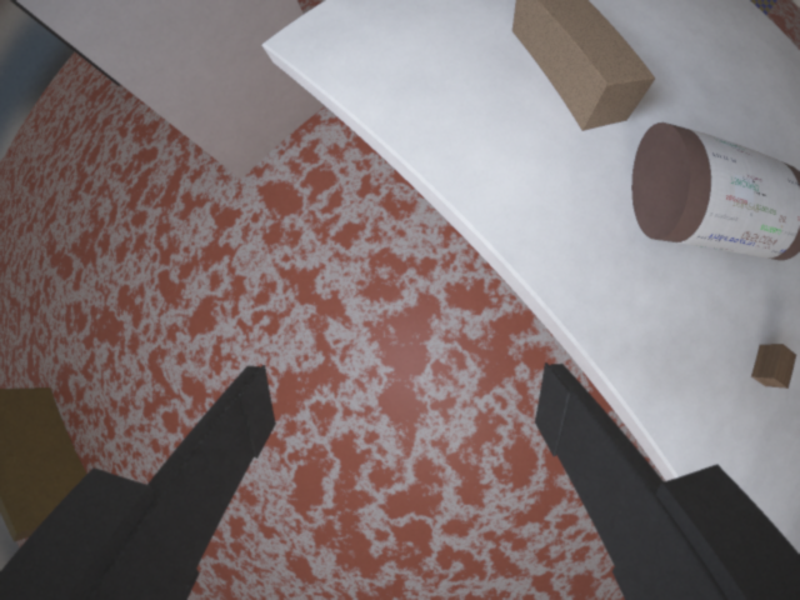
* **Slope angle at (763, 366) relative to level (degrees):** 90
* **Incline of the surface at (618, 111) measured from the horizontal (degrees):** 90
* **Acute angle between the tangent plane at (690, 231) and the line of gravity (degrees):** 16
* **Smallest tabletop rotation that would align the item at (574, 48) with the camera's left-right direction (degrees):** 71
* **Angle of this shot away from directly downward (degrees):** 11
